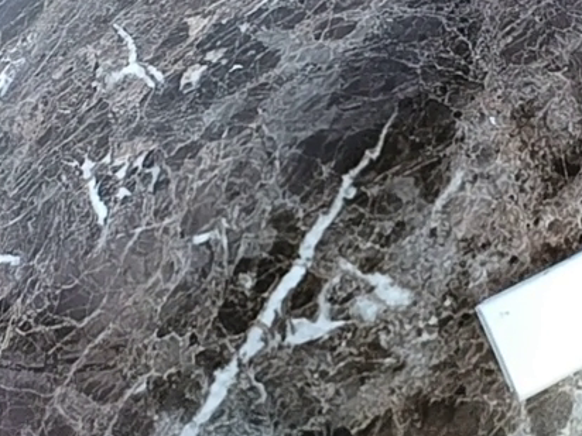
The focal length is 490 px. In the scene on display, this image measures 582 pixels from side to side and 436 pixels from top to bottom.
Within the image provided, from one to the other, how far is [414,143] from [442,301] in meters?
0.059

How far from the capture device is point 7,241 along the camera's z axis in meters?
0.219

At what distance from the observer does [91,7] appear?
274mm

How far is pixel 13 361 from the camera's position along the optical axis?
19.2 centimetres

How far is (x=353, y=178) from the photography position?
6.91 inches

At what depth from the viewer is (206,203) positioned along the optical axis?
0.190 meters

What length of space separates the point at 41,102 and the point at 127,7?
76mm

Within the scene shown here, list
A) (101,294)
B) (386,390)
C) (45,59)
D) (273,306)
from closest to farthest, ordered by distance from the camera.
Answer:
(386,390)
(273,306)
(101,294)
(45,59)

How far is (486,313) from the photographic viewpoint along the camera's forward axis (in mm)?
120

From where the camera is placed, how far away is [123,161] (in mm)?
213

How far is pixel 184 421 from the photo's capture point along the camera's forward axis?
16.1 cm

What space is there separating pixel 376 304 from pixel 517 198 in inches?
2.39

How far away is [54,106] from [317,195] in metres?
0.167

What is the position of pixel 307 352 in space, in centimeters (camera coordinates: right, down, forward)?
(0.5, 4.5, 15.8)

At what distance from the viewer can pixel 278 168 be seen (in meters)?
0.186

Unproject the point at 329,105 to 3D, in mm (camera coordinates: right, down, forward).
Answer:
(15, -45, 191)

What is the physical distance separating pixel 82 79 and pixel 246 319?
17.0 cm

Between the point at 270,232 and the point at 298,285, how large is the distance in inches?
0.93

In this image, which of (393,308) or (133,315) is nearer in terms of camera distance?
(393,308)

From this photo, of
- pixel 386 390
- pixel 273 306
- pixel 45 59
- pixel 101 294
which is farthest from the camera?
pixel 45 59

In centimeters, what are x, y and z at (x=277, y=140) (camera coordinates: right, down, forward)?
(-0.5, -3.1, 19.1)

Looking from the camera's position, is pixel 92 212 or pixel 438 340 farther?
pixel 92 212

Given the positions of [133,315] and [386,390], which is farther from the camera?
[133,315]
